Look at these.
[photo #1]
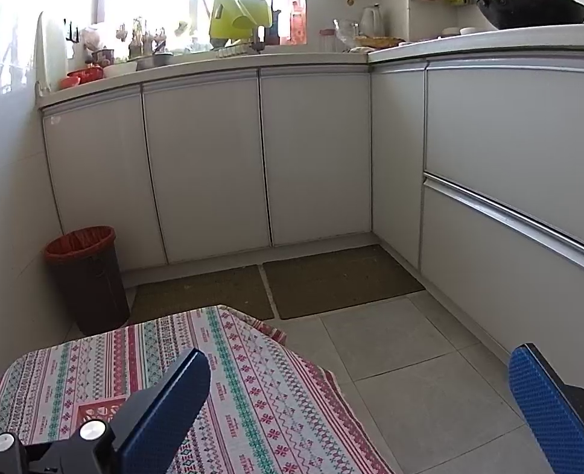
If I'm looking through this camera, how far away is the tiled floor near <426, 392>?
About 77.1 centimetres
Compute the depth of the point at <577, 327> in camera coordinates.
About 50.8 centimetres
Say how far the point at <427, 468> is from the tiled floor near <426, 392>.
About 21.7 centimetres
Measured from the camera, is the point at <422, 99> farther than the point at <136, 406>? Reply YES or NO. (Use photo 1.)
YES
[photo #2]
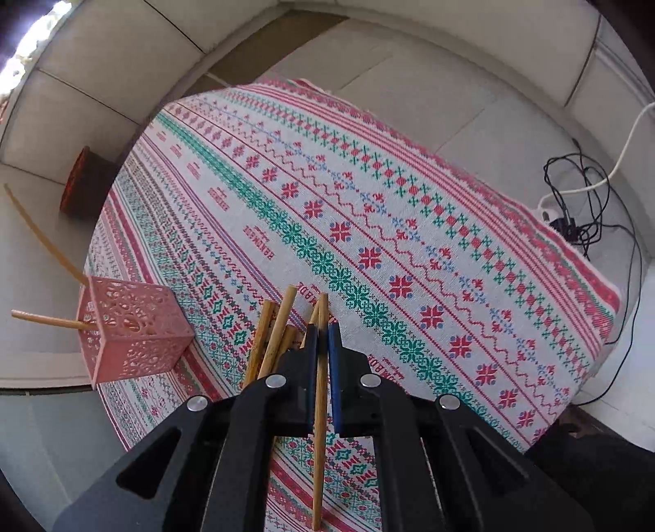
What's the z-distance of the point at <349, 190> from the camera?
About 18.2 centimetres
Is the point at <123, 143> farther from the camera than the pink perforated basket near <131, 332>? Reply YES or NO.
YES
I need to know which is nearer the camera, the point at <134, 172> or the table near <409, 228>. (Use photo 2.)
The table near <409, 228>
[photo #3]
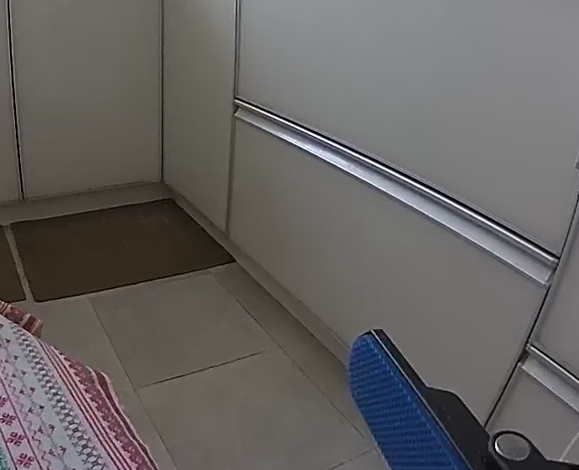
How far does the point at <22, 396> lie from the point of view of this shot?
About 45.9 centimetres
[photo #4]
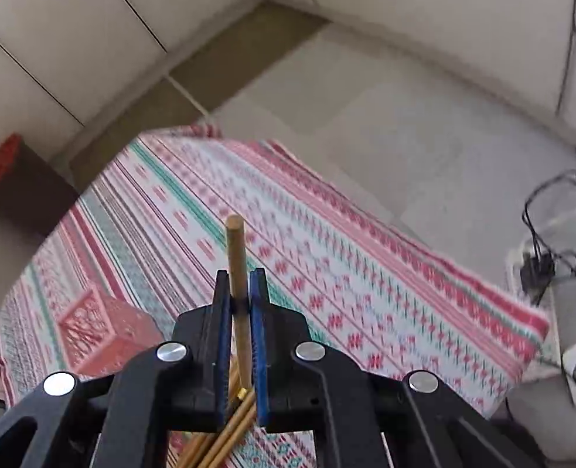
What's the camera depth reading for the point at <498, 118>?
About 65.2 centimetres
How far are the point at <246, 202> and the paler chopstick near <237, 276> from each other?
About 34.2 centimetres
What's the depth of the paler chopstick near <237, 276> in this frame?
About 11.5 centimetres
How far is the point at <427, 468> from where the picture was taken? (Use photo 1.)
About 58.1 centimetres
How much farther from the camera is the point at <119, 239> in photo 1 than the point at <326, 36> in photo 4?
31.6 centimetres
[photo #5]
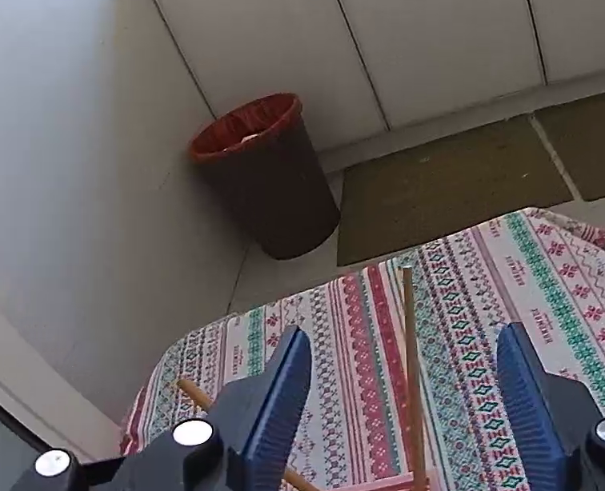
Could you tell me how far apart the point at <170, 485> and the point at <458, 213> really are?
About 97.6 centimetres
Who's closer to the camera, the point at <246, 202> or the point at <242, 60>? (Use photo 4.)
The point at <246, 202>
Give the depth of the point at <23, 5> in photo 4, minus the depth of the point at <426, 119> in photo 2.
27.3 centimetres
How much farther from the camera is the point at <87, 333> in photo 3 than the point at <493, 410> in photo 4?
70.1 centimetres
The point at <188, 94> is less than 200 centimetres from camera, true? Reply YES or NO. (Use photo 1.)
YES
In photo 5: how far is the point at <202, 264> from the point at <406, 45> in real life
About 66.0 centimetres
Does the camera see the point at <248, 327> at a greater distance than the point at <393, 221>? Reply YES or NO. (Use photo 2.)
YES
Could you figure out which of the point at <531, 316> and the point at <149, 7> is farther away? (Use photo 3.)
The point at <149, 7>
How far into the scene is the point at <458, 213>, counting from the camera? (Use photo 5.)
About 97.8 centimetres
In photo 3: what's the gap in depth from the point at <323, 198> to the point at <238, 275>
About 34.2 centimetres
